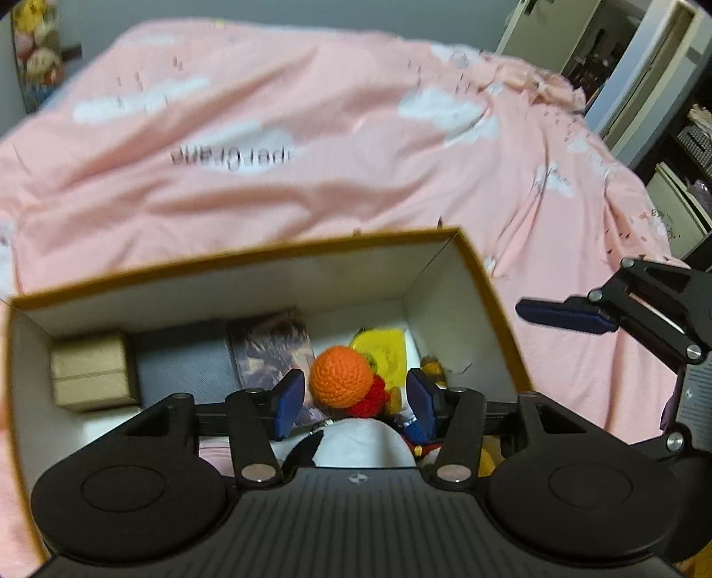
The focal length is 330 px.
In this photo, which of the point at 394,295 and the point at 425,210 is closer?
the point at 394,295

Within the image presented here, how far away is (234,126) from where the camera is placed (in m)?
0.347

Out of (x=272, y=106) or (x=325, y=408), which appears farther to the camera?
(x=272, y=106)

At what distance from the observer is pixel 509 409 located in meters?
0.092

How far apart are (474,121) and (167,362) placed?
23.56 inches

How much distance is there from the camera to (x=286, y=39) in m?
0.408

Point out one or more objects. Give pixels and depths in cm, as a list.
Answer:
- picture card (272, 347): 23.6 cm
- open cardboard box (249, 260): 17.6 cm
- pink duvet (312, 147): 37.0 cm
- orange crochet ball (341, 377): 20.9 cm
- tan small box (91, 378): 15.5 cm
- grey case (185, 369): 20.1 cm

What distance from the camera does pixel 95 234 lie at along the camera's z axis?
24.0 cm

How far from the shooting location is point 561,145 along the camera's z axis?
64.2 cm

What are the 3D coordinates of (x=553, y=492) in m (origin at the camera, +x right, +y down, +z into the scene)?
(0.035, 0.036, 0.044)

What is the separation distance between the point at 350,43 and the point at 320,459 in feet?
1.871

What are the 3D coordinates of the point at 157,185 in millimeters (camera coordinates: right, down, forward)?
(-204, -112, 280)

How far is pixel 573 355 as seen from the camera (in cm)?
24.6

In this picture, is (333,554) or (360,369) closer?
(333,554)

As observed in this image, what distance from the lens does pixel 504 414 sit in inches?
3.59

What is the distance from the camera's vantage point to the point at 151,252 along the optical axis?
26.6 cm

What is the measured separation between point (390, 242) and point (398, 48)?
2.707 ft

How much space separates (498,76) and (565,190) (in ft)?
1.652
